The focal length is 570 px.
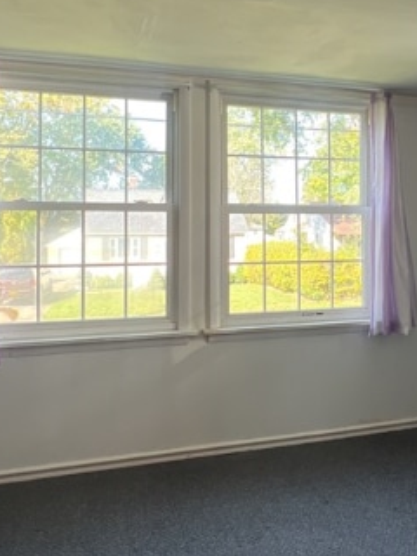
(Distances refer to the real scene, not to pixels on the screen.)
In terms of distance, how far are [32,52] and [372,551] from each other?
9.50ft

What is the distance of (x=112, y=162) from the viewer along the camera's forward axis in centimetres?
338

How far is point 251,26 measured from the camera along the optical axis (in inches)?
98.4

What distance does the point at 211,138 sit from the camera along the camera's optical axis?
3.40 metres

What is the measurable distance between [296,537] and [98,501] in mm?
1035

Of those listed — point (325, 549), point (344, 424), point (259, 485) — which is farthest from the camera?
point (344, 424)

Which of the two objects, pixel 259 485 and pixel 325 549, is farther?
pixel 259 485

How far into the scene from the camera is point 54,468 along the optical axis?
3388 mm

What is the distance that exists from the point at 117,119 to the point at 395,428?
104 inches

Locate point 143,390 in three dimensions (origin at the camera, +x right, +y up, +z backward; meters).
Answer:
(-0.35, -0.62, -3.46)

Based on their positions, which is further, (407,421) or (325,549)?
(407,421)

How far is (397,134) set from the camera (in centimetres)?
362

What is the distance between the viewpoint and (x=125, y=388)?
344cm

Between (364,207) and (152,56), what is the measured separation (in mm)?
1655

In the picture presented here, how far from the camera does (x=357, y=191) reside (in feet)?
12.1

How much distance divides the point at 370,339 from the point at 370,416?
50 cm

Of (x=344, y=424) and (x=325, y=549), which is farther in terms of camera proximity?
(x=344, y=424)

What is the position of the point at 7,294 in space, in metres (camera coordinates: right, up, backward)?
(-1.07, -0.07, -3.34)

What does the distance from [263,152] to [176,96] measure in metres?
0.63

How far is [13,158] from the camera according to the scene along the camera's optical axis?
3280 millimetres

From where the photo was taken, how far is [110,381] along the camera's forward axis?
342cm

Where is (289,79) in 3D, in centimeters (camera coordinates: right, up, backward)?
(51, 124, -337)

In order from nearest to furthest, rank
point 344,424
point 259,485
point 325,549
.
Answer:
point 325,549, point 259,485, point 344,424
